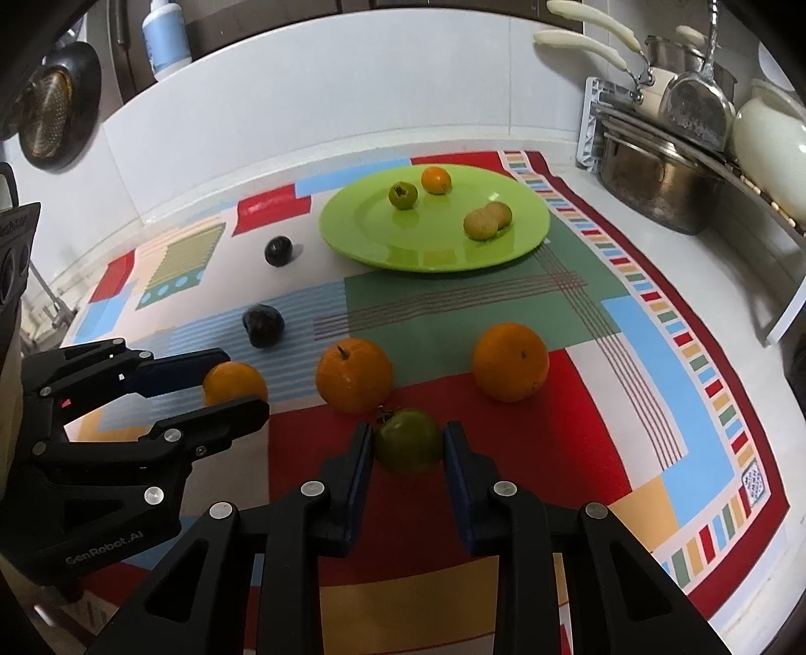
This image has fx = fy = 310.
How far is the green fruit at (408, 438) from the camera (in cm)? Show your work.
Real size ≈ 2.5 cm
Edge pixels: (408, 408), (408, 474)
Apparent size = 474 − 408 = 66 px
Depth = focal length × real size ÷ apparent size = 310 × 2.5 ÷ 66 = 11.7 cm
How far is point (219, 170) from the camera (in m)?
0.32
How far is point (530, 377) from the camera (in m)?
0.14
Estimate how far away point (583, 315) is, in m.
0.20
